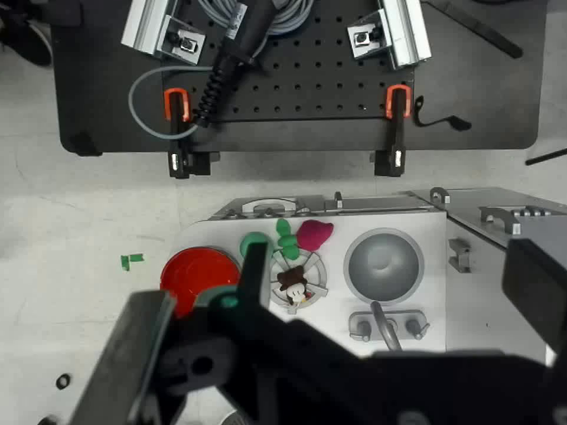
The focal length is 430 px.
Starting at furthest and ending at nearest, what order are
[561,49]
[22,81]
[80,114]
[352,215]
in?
[22,81] → [561,49] → [352,215] → [80,114]

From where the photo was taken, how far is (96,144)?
783mm

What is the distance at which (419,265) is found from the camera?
2.815 ft

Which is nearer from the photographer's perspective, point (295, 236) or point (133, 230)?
point (295, 236)

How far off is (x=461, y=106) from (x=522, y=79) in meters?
0.11

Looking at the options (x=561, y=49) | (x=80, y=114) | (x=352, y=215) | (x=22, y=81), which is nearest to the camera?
(x=80, y=114)

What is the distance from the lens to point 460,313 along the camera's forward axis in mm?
770

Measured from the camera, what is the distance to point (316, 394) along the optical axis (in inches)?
3.13

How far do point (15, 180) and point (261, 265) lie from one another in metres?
1.53

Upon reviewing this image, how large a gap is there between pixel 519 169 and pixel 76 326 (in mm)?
1491

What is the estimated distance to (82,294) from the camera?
145.5 centimetres

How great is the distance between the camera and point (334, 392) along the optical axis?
0.251 ft

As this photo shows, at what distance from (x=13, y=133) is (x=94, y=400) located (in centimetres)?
155.6

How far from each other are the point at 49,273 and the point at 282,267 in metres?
0.95

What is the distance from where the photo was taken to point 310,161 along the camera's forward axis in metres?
1.32

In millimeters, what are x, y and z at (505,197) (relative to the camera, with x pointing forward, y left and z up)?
(898, -475, 32)

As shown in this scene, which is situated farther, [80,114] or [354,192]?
[354,192]

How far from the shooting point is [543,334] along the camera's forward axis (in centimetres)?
13.0

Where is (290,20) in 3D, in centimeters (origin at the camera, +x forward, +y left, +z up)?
(71.9, -1.2, 31.9)

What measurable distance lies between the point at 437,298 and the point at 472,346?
15.3 cm

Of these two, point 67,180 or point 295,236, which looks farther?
point 67,180

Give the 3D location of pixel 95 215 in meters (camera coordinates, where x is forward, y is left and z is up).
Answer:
(1.412, 0.592, -0.010)

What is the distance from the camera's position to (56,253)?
1.44 meters
